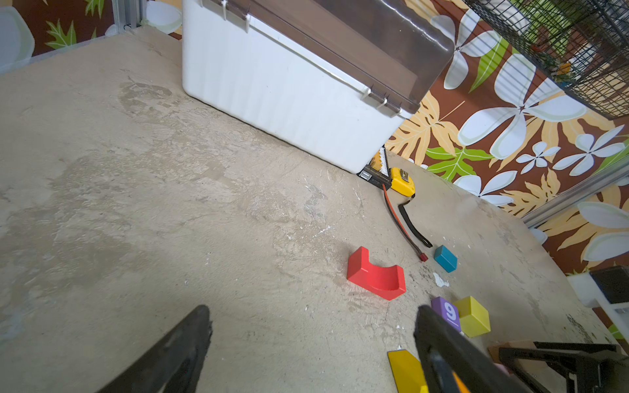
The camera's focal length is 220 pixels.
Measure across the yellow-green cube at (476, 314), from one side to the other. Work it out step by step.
Physical size ≈ 4.0 cm
Edges: (459, 320), (487, 311)
Apparent size = √((487 - 459)² + (320 - 311)²) = 29 px
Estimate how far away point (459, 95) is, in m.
0.511
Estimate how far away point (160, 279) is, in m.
0.175
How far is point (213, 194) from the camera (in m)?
0.246
